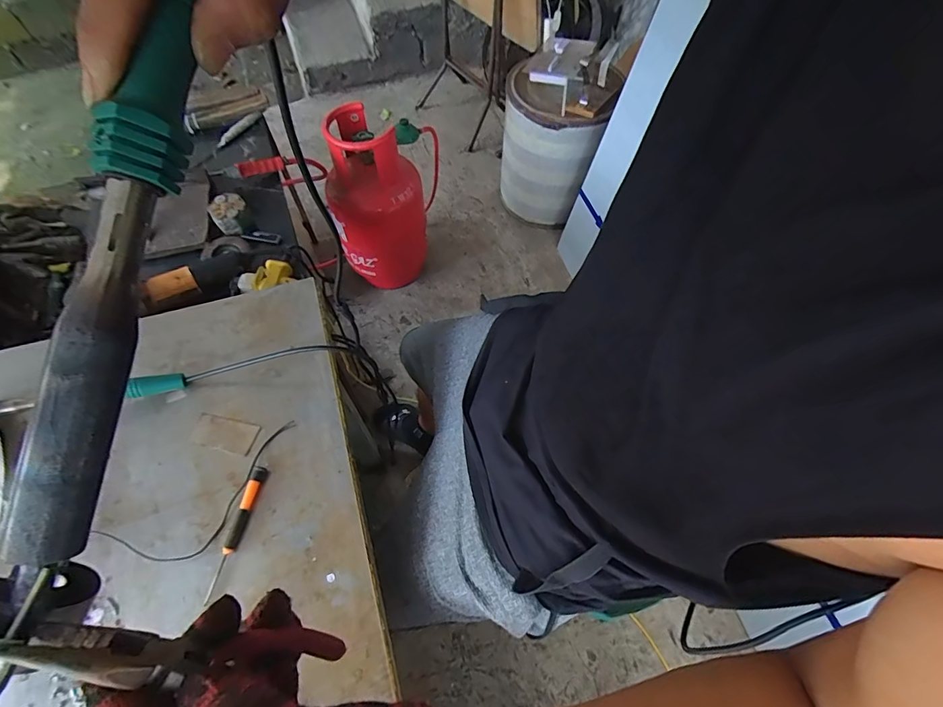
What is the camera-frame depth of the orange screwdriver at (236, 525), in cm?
48.8
